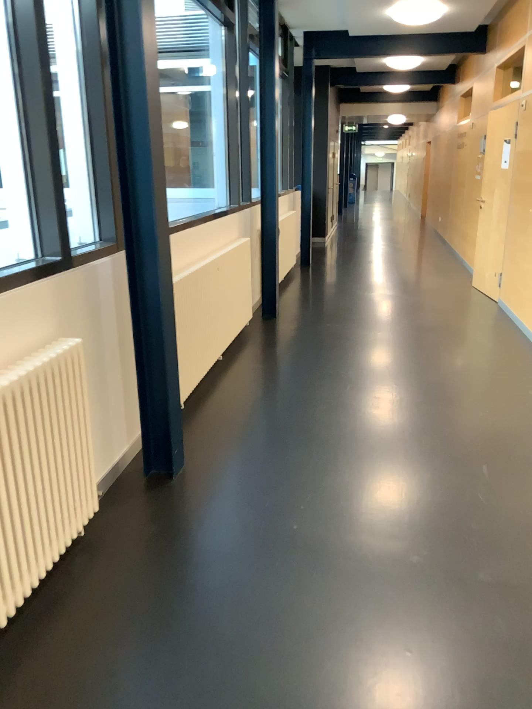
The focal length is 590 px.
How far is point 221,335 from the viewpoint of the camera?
466cm

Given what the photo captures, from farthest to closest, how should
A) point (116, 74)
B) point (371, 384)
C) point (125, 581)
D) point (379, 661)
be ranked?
point (371, 384), point (116, 74), point (125, 581), point (379, 661)

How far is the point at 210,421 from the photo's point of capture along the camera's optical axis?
3521 millimetres

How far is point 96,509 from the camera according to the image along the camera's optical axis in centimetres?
256

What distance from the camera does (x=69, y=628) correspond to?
6.32 ft

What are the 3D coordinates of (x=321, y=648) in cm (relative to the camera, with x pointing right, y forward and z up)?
(18, 185, -95)

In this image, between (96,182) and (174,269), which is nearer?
(96,182)

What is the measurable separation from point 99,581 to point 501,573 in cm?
148

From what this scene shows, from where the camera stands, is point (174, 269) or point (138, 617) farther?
point (174, 269)

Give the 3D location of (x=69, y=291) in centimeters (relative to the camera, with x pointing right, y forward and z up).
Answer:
(-79, 238, 23)

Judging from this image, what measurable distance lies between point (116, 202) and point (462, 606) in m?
2.26

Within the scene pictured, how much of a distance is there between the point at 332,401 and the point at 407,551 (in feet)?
4.97

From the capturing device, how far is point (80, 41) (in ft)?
8.53

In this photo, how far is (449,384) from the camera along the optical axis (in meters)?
4.00

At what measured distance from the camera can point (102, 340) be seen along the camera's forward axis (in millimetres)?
2725

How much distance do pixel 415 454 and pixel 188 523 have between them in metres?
1.26

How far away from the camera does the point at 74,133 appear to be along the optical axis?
243cm

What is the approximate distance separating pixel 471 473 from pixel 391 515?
22.8 inches

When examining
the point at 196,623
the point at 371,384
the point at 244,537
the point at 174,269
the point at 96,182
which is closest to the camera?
the point at 196,623

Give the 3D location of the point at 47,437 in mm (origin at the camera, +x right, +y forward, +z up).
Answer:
(-746, 2012, -311)

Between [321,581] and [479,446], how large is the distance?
142 centimetres

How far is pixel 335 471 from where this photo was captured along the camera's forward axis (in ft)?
9.56

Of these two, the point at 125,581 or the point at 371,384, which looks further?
the point at 371,384
